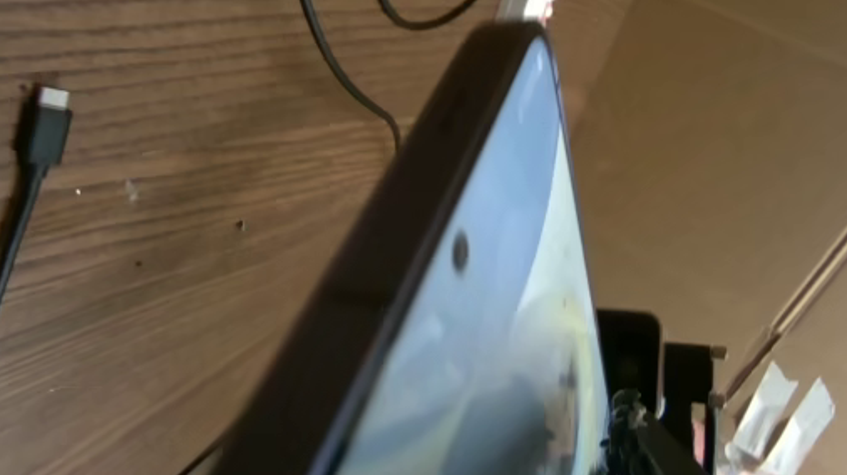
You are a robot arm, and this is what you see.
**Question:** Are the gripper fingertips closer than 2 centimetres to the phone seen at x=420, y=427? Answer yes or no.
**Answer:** no

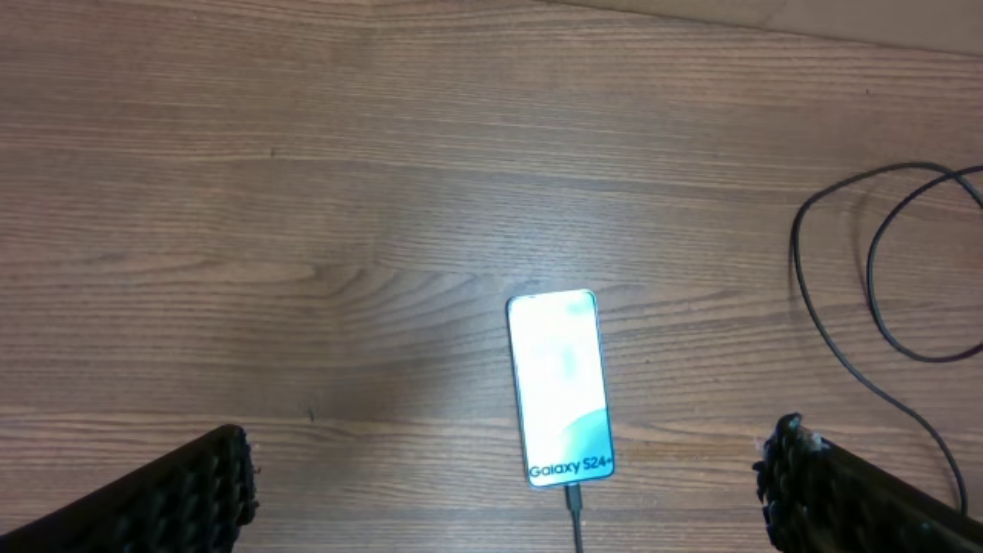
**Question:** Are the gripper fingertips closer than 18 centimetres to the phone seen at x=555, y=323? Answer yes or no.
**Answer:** no

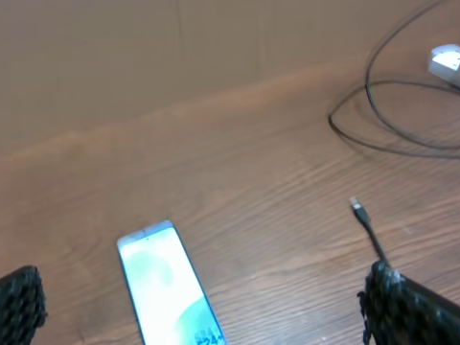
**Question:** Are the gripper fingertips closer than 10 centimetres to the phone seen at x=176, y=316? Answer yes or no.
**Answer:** no

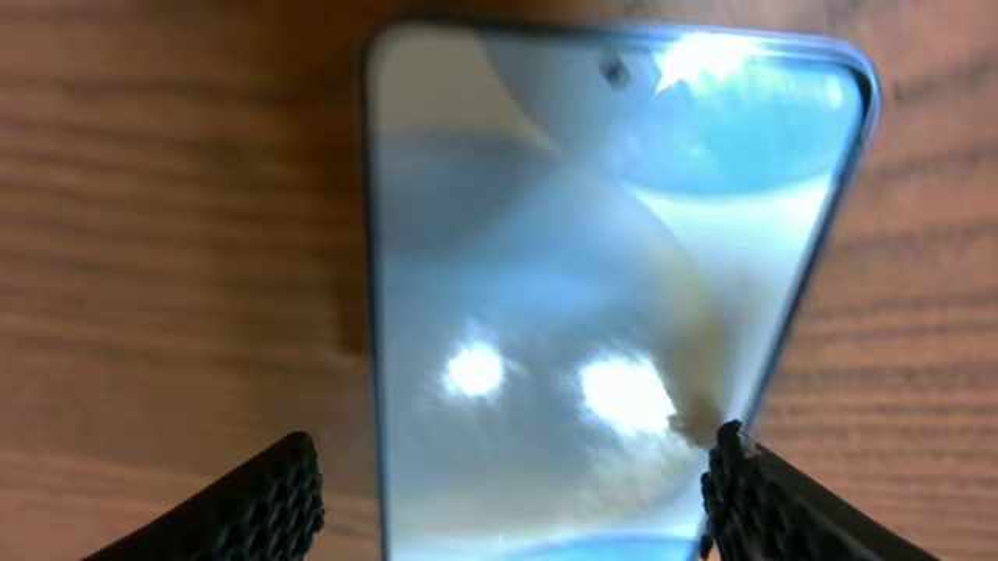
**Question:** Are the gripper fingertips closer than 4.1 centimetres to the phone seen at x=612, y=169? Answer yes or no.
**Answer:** no

